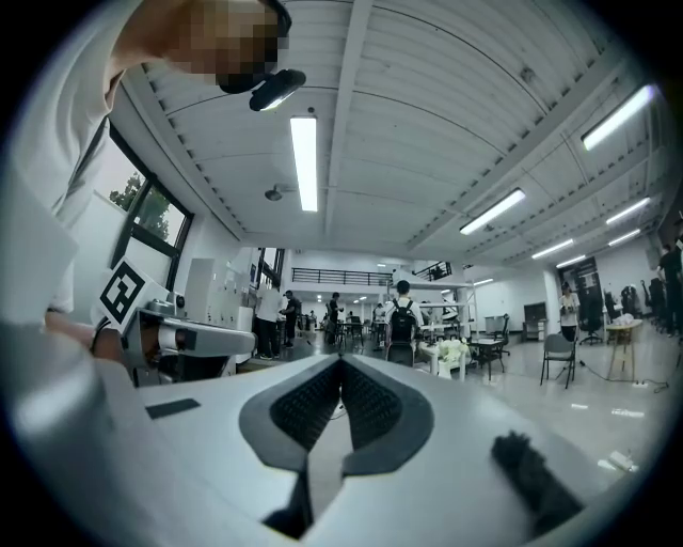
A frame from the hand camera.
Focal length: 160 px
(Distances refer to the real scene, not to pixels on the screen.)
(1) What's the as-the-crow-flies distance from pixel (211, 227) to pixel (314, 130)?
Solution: approx. 2.33 m
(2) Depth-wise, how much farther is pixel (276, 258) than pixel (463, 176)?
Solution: approx. 3.06 m
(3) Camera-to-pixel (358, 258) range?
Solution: approx. 4.78 m
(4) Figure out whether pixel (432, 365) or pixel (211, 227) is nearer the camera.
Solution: pixel (432, 365)
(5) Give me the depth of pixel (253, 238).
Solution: approx. 3.23 m
